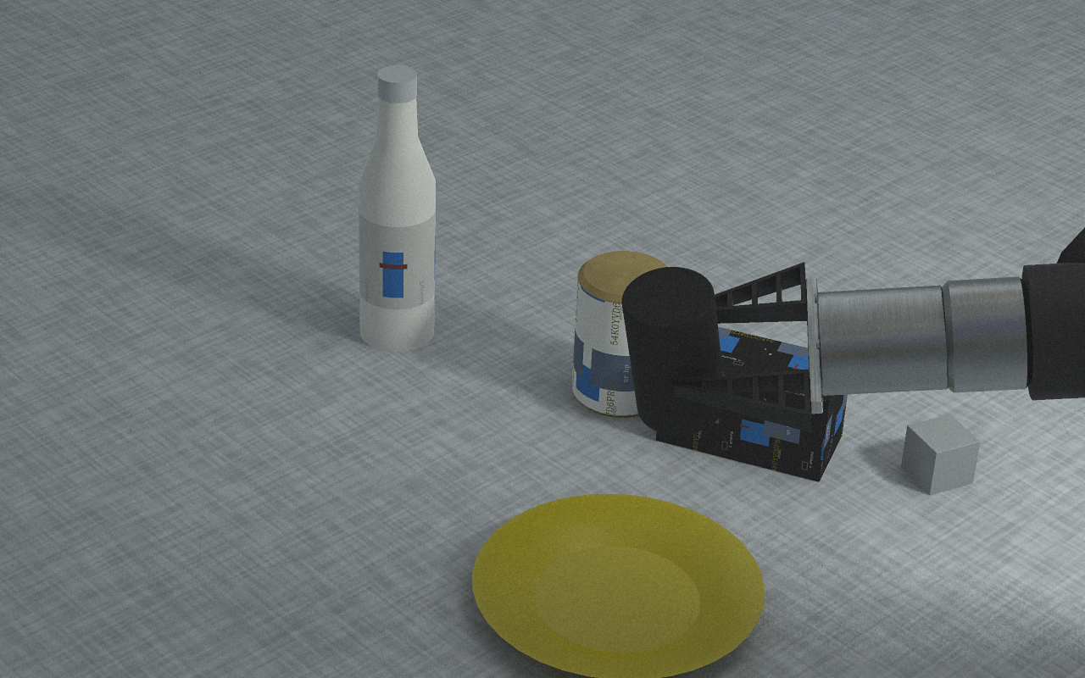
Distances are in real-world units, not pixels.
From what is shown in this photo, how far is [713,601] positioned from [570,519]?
12.6 centimetres

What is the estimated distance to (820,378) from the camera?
109.9 cm

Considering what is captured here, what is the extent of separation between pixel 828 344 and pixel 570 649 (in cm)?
43.9

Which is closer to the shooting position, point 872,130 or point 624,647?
point 624,647

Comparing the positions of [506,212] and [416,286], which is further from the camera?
[506,212]

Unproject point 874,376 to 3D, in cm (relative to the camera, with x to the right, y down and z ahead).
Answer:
(16.4, 1.9, 110.1)

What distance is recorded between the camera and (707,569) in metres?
1.54

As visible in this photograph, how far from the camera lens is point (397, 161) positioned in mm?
1694

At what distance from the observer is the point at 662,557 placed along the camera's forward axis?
5.117 feet

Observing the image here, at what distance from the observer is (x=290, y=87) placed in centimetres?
216.2

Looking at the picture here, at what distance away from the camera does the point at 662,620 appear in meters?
1.50

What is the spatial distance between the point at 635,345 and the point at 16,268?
2.944 ft

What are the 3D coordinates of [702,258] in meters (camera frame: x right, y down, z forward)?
(0.138, -0.069, 1.916)

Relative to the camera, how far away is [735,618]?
1.49 m

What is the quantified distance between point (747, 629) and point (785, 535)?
13.3cm

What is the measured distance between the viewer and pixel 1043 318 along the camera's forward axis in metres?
1.08

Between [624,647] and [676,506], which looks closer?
[624,647]

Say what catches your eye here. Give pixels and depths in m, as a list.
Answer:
- block (940, 454): 1.621 m
- bottle (397, 224): 1.712 m
